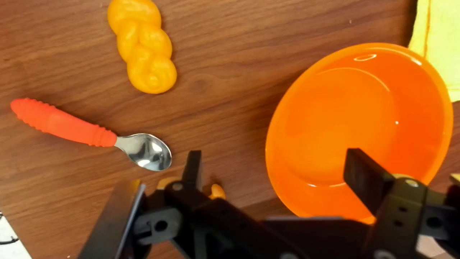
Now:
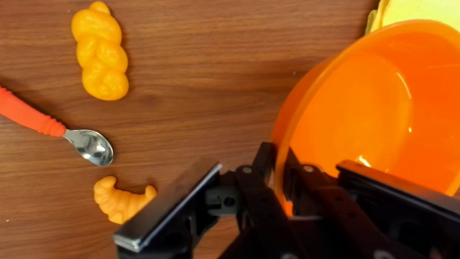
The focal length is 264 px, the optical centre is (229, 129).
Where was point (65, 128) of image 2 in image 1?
[116, 136]
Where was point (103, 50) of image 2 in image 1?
[146, 34]
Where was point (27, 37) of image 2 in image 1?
[62, 43]
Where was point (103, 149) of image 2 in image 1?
[160, 149]
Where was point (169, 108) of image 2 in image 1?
[222, 91]
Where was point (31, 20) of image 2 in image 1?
[64, 23]
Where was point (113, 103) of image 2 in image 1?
[162, 96]
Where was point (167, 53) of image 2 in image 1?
[210, 29]
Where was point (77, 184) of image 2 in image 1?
hidden
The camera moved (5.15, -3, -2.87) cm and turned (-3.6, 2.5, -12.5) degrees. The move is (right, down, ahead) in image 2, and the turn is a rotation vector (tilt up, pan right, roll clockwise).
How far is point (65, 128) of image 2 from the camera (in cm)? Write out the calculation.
Same point in image 1: (116, 136)
Lens distortion: small
Without the rotation = (116, 136) rotated by (3.6, -2.5, 12.5) degrees = (105, 93)
Shift in x = 105 − 65 = 40 px
Pixels from centre = 105 − 229 = -124 px
Depth = (focal length × move right − pixels from centre × move ahead) ÷ shift = (264 × 5.15 − (-124) × (-2.87)) ÷ 40 = (1359.6 − 355.88) ÷ 40 = 1003.72 ÷ 40 = 25.1 cm
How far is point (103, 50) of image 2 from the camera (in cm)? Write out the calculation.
Same point in image 1: (146, 34)
Lens distortion: small
Without the rotation = (146, 34) rotated by (3.6, -2.5, 12.5) degrees = (156, -4)
Shift in y = -4 − 50 = -54 px
Pixels from centre = -4 − 129 = -133 px
Depth = (focal length × move down − pixels from centre × move ahead) ÷ shift = (264 × (-3) − (-133) × (-2.87)) ÷ (-54) = (-792 − 381.71) ÷ (-54) = -1173.71 ÷ (-54) = 21.7 cm
